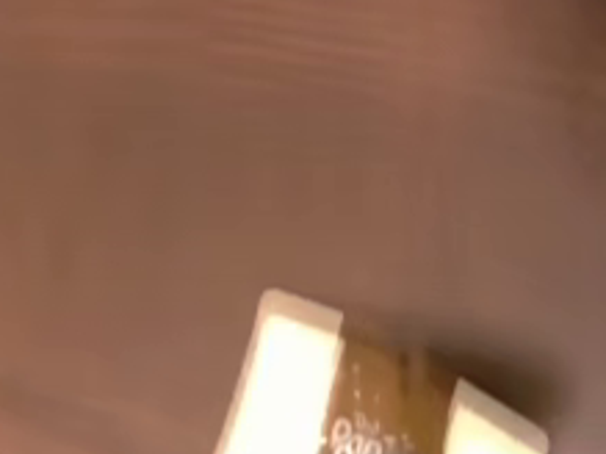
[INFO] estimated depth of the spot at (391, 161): 0.41 m
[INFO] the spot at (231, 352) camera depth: 0.42 m
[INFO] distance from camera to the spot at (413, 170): 0.41 m
